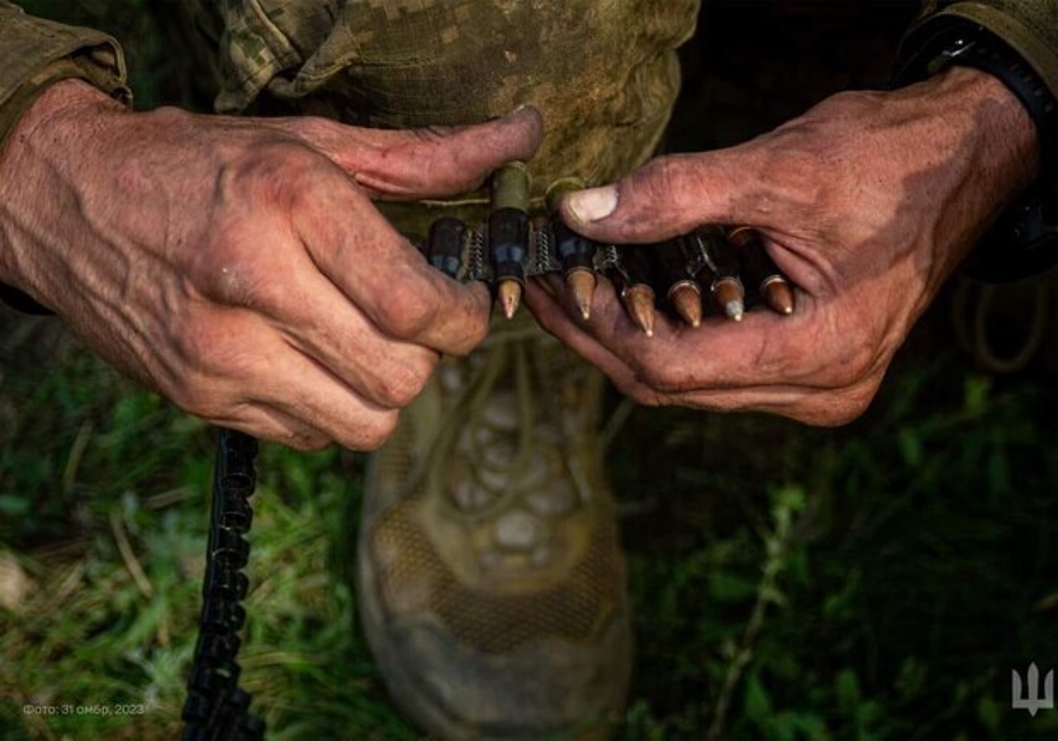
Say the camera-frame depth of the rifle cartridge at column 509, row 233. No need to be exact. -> 83 centimetres
